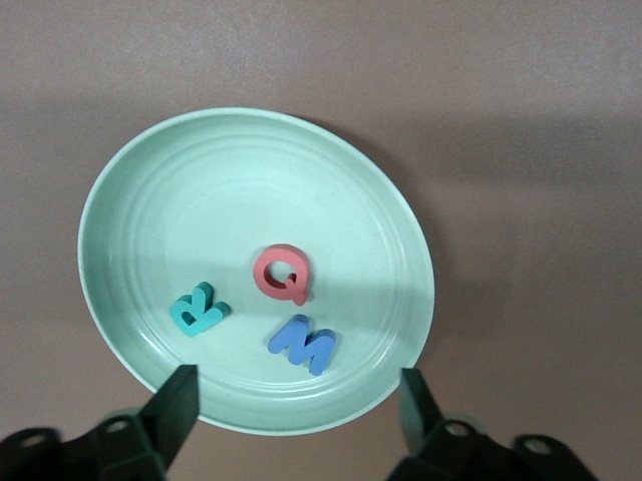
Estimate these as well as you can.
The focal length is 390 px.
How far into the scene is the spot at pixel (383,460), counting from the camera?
11.2 in

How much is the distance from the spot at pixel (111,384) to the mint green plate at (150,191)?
6.3 in

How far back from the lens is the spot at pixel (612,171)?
7.7 in

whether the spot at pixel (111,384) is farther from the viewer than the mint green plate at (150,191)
yes

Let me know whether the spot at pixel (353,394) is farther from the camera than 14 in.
no

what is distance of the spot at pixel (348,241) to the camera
8.6 in

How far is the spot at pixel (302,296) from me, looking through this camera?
9.0 in

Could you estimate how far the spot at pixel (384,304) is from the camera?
8.9 in

